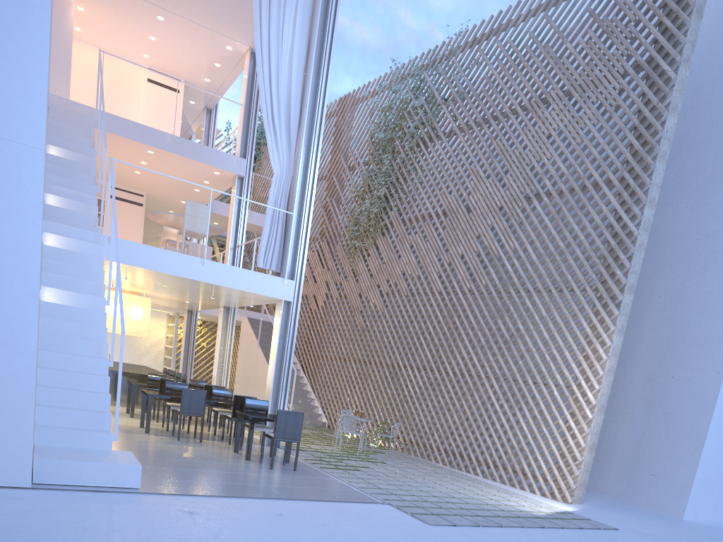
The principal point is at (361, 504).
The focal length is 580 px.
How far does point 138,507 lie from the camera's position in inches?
102

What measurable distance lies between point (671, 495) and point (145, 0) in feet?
21.3

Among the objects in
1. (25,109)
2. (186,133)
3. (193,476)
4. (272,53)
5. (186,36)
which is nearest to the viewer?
(25,109)

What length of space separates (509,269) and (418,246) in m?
1.38

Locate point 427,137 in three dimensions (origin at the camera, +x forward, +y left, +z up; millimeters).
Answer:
(6044, -687, 3822)

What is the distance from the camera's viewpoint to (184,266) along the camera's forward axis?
4.37m

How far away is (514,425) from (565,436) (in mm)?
535

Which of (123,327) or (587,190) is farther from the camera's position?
(587,190)

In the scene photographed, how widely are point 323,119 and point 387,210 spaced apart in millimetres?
2100

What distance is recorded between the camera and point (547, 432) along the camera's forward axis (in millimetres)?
4803

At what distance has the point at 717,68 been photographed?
15.5 feet

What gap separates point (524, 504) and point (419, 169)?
4064mm

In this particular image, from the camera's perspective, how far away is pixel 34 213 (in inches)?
92.3

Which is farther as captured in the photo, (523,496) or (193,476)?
(523,496)

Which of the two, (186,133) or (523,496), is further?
(186,133)

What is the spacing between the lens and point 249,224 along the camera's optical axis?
8.23 meters

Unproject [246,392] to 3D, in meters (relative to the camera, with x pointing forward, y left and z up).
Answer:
(8.32, 1.65, 1.60)

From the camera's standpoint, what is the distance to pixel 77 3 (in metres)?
5.55

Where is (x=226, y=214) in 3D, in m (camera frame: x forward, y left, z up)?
(8.00, 1.85, 4.00)

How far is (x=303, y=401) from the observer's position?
25.2 ft

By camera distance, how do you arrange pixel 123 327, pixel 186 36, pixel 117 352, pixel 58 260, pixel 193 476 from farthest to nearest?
pixel 117 352
pixel 186 36
pixel 58 260
pixel 193 476
pixel 123 327

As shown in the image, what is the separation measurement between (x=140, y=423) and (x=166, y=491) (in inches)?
89.6

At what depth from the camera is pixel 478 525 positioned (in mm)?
3318
